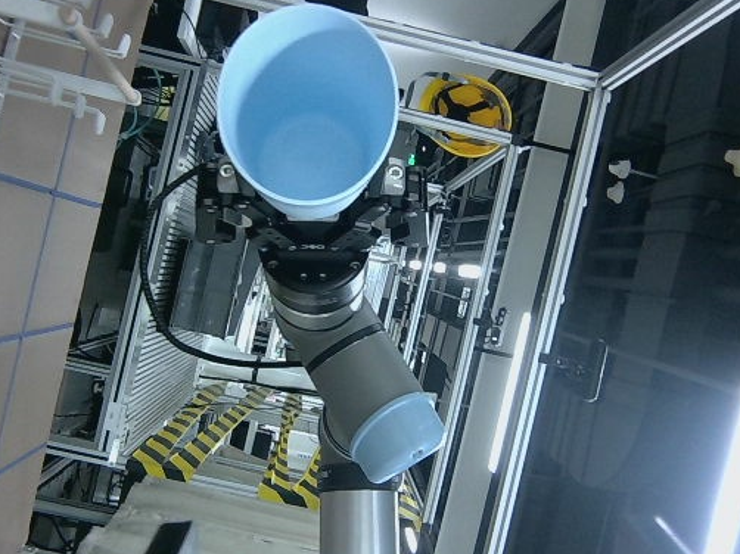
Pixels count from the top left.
Query: Tell me: point (440, 125) or point (326, 432), which is nearer the camera? Reply in plain English.
Result: Out of point (440, 125) and point (326, 432), closest to the camera is point (326, 432).
Query: Which of these two is further from the camera: point (230, 199), point (322, 532)? Reply in plain English.
Result: Of point (230, 199) and point (322, 532), the one sitting further away is point (322, 532).
Query: Find the depth of point (64, 204). (in cm) Reply in plain English.
Result: The estimated depth of point (64, 204) from the camera is 114 centimetres.
Query: What is the depth value of point (233, 112) (cm)? Reply in plain English.
Result: From the lens, point (233, 112) is about 37 centimetres away.
Query: Checking: how far is point (291, 205) from my camera right now (cm)? Reply in plain English.
Result: Along the camera's viewing axis, point (291, 205) is 38 centimetres out.
